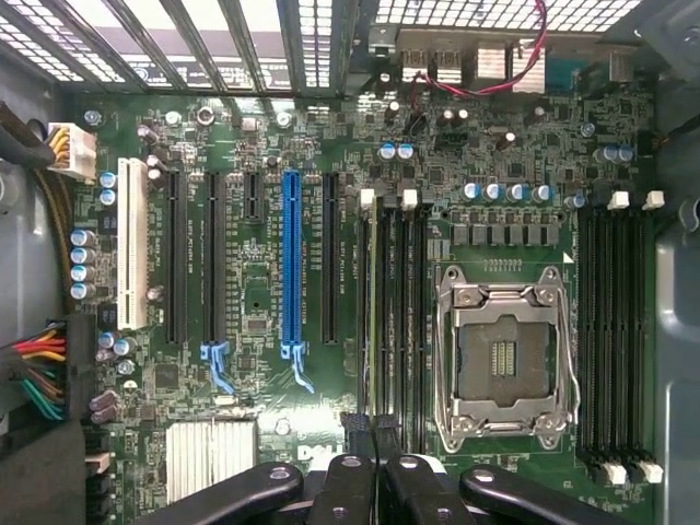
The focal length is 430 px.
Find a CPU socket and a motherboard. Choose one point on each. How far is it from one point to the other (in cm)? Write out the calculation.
CPU socket: at (504, 360), depth: about 23.9 cm
Motherboard: at (433, 261), depth: about 23.9 cm
Gap in the image plane: about 6.8 cm
Depth gap = 23.9 - 23.9 = 0.0 cm
Distance = sqrt(gap in the image plane^2 + depth gap^2) = sqrt(6.8^2 + 0.0^2) = 6.8 cm
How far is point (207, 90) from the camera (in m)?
0.23
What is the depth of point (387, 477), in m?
0.10
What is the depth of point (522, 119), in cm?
24.2
